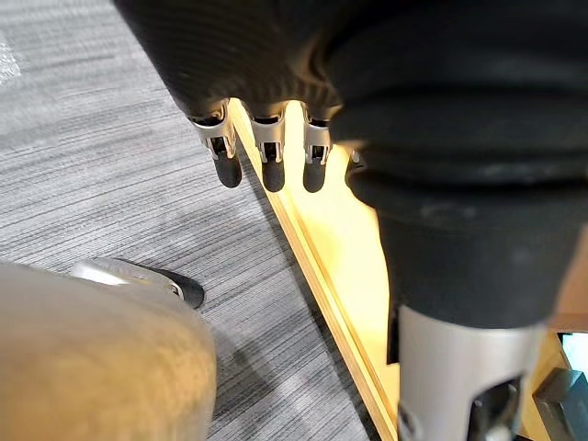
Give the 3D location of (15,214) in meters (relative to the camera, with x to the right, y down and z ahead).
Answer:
(-0.546, -0.030, 0.526)

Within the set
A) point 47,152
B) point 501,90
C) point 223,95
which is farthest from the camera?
point 47,152

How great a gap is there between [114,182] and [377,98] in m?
0.679

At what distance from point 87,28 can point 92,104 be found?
0.188 metres

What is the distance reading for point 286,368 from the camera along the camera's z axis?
0.635m

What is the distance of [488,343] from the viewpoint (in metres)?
0.053

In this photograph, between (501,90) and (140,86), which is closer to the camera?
(501,90)

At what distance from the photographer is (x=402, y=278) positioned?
0.204 feet

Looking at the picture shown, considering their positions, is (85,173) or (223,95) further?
(85,173)

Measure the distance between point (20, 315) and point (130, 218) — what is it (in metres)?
0.554

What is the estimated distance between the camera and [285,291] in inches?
26.15

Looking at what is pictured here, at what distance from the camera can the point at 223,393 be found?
579 mm

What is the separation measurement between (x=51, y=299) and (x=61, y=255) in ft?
1.825

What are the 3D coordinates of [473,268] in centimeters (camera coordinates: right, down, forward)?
(3.2, 0.7, 5.2)

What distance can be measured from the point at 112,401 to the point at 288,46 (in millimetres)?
137

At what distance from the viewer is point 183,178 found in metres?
0.636

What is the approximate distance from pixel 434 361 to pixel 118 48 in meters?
0.854

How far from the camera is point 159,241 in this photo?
59.5 cm

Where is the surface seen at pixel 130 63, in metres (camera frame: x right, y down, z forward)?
(-0.394, -0.382, 0.639)

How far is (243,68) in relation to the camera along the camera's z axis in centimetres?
7.5

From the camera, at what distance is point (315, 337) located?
2.208 feet

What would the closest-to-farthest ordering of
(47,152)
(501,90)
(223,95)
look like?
(501,90), (223,95), (47,152)

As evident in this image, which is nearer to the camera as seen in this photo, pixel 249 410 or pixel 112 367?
pixel 112 367
